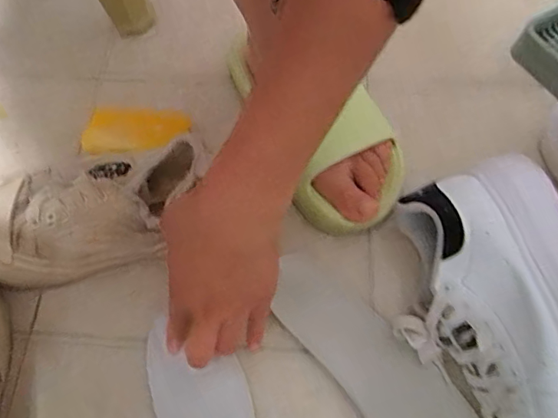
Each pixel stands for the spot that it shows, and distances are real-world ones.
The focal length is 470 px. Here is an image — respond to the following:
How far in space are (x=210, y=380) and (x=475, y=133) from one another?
36.1cm

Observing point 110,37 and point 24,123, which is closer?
point 24,123

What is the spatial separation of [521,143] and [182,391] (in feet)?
1.325

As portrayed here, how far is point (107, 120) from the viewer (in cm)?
49.8

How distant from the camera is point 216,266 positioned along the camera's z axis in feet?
0.974

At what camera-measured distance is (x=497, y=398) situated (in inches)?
12.98

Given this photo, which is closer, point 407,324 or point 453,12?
point 407,324

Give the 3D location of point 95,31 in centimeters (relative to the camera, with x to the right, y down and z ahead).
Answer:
(-22.2, -21.3, 58.1)

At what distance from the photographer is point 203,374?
379 mm

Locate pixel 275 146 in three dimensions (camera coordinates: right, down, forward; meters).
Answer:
(-0.002, -0.033, 0.258)

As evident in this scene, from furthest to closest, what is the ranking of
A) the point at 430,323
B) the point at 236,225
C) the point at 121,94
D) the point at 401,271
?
1. the point at 121,94
2. the point at 401,271
3. the point at 430,323
4. the point at 236,225

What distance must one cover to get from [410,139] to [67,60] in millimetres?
401

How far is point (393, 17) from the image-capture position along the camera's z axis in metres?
0.250

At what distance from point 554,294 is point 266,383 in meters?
0.222

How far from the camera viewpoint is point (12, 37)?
22.75 inches

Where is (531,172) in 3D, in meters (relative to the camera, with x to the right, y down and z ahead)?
(0.199, -0.027, 0.382)

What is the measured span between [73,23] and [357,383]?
0.530 metres

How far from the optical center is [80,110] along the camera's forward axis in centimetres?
51.1

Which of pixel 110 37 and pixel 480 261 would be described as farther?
pixel 110 37

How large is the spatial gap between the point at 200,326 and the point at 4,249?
7.19 inches

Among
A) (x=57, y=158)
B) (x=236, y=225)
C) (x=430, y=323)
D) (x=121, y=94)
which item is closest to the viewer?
(x=236, y=225)

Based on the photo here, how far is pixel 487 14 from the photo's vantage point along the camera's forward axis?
561mm

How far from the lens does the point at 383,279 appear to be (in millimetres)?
420
